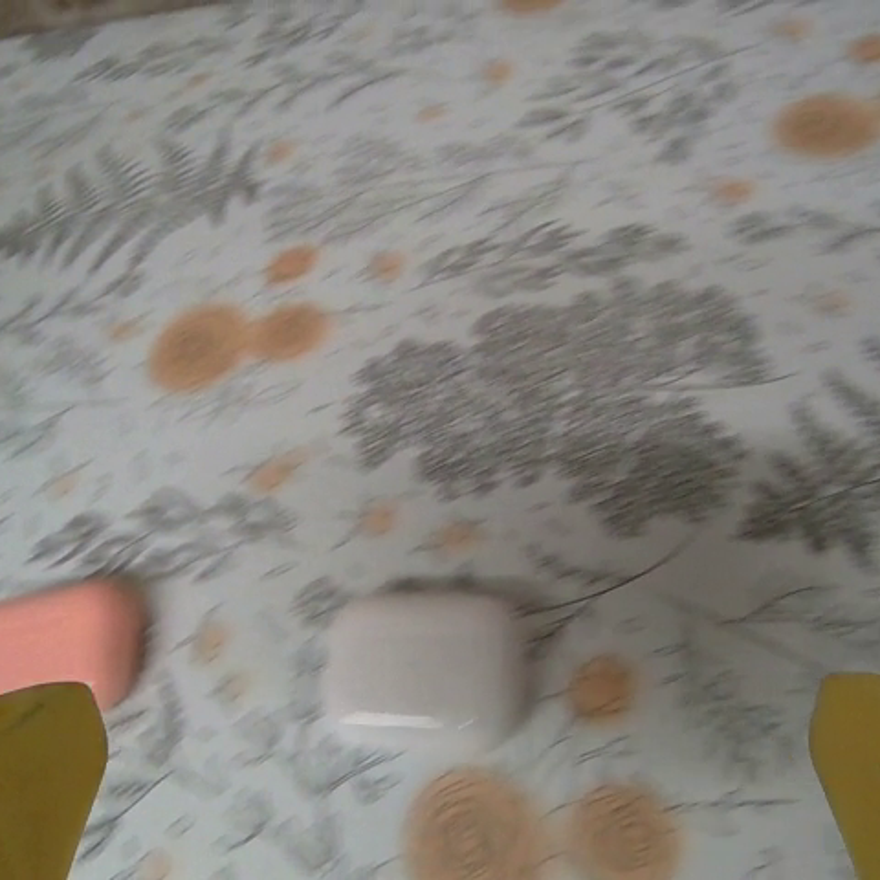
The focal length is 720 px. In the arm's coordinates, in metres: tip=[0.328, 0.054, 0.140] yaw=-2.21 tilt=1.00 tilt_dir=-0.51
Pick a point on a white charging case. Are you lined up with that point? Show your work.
White charging case: pixel (426, 668)
Spot straight below the gripper: (543, 799)
Error right in the picture: about -0.029 m
Error up in the picture: about 0.032 m
Picture right, in the arm's axes = (cos(yaw), sin(yaw)) = (cos(-2.21), sin(-2.21)) = (-0.597, -0.803)
Picture up, in the arm's axes = (-sin(yaw), cos(yaw)) = (0.803, -0.597)
Move = error right * picture right + error up * picture up = -0.029 * (-0.597, -0.803) + 0.032 * (0.803, -0.597) = (0.043, 0.004) m
Target = tip + move = (0.328, 0.054) + (0.043, 0.004) = (0.371, 0.058) m
Distance to move = sqrt(0.043^2 + 0.004^2) = 0.043 m
Lined up (within 0.02 m)? 0.043 >= 0.02, so no
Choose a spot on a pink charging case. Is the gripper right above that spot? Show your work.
Pink charging case: pixel (74, 631)
Spot straight below the gripper: (543, 799)
Error right in the picture: about -0.146 m
Error up in the picture: about 0.051 m
Picture right, in the arm's axes = (cos(yaw), sin(yaw)) = (cos(-2.21), sin(-2.21)) = (-0.597, -0.803)
Picture up, in the arm's axes = (-sin(yaw), cos(yaw)) = (0.803, -0.597)
Move = error right * picture right + error up * picture up = -0.146 * (-0.597, -0.803) + 0.051 * (0.803, -0.597) = (0.128, 0.087) m
Target = tip + move = (0.328, 0.054) + (0.128, 0.087) = (0.456, 0.141) m
Distance to move = sqrt(0.128^2 + 0.087^2) = 0.155 m
Lined up (within 0.02 m)? 0.155 >= 0.02, so no
